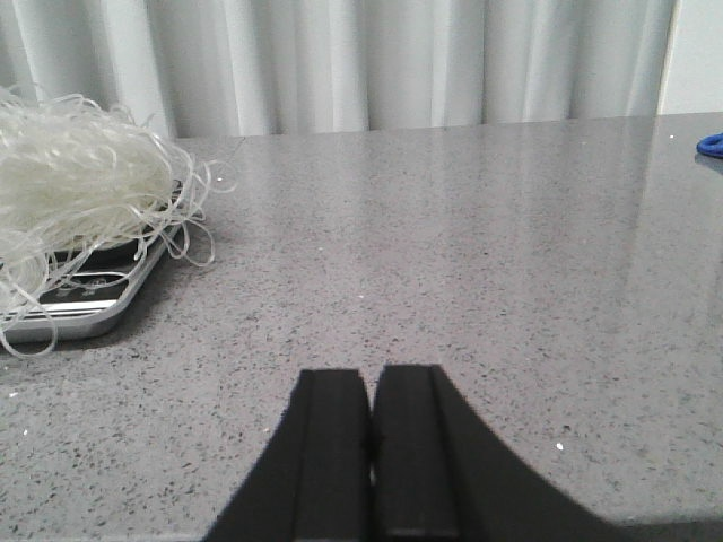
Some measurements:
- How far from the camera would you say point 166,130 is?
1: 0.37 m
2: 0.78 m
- 2: 0.78 m
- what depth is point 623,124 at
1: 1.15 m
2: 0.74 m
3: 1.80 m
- 2: 0.74 m
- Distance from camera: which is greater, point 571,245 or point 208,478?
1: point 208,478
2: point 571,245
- 2: point 571,245
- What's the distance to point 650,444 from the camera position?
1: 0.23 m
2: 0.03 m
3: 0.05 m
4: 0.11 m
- 1: 0.23 m
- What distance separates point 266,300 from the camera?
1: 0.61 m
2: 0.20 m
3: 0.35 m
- 3: 0.35 m
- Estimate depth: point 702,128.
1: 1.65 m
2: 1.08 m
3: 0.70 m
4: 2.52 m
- 3: 0.70 m
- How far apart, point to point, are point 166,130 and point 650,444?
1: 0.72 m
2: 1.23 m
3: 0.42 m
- 1: 0.72 m
